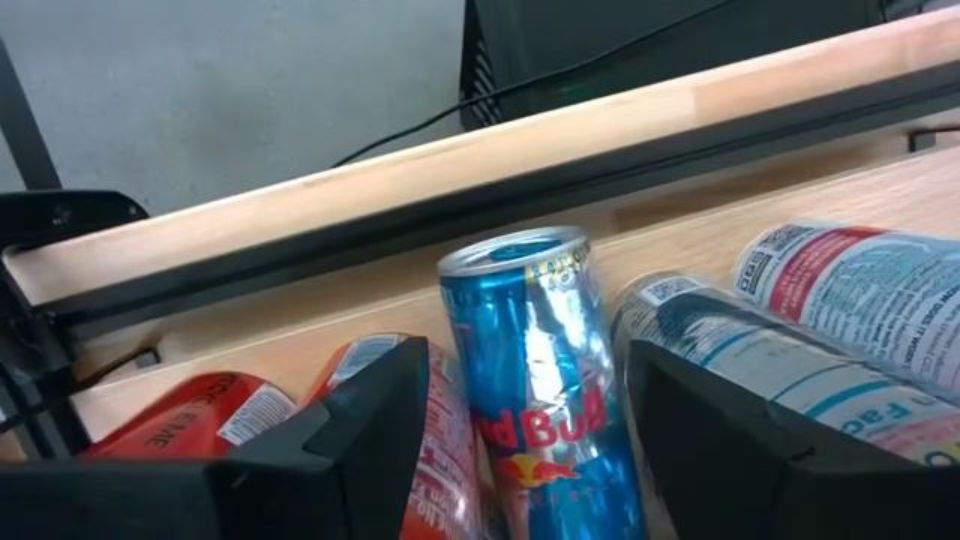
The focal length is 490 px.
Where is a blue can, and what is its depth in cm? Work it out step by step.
Location: (542, 374)
Edge pixels: (471, 409), (615, 377)
Span in pixels = √((615 − 471)² + (409 − 377)²) = 148 px
True span ≈ 4.9 cm
Depth = focal length × true span / span in pixels = 490 × 4.9 / 148 = 16.2 cm
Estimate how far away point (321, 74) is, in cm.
98.0
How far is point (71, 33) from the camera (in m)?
0.95
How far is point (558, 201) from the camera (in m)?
0.21
